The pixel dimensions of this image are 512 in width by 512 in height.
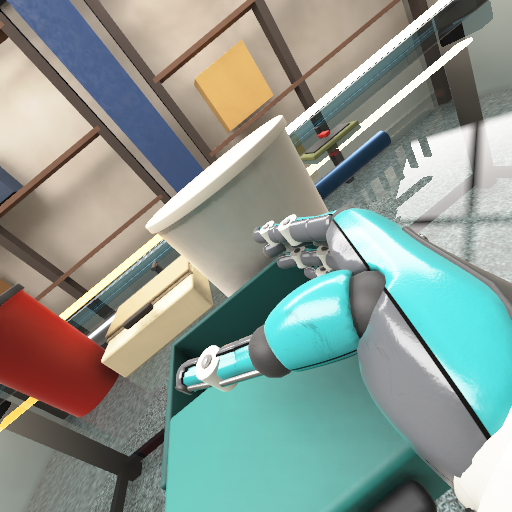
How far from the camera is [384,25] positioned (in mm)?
2048

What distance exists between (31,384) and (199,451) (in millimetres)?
322

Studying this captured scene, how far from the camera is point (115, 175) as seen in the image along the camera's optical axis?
189.7 cm

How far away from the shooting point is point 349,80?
0.67m

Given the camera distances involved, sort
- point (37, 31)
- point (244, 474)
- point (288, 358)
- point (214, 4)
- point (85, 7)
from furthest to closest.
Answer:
point (214, 4) → point (85, 7) → point (37, 31) → point (244, 474) → point (288, 358)

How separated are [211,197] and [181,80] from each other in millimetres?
2091

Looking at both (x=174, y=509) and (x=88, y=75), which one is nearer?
(x=174, y=509)

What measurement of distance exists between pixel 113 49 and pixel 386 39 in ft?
6.99

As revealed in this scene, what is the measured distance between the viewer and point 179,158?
163.2 cm

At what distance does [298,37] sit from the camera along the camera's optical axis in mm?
1917

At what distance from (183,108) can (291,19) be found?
104.7 centimetres

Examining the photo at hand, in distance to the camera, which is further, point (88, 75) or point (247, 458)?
point (88, 75)

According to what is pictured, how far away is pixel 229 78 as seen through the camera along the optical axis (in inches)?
66.15

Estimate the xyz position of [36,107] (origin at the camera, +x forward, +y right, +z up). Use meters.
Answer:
(1.655, -1.456, 0.985)

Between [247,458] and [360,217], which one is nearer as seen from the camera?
[360,217]

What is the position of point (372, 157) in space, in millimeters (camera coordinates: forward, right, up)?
(370, 173, 146)

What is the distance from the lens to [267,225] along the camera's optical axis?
0.13 m

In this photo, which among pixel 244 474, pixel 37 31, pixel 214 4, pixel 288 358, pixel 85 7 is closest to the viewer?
pixel 288 358

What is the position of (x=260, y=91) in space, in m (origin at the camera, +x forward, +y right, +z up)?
(1.754, 0.032, 1.156)

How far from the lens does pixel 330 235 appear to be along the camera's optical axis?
3.05 inches

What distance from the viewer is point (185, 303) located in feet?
1.09

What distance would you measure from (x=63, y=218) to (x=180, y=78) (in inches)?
53.59

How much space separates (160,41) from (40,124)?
3.253 ft
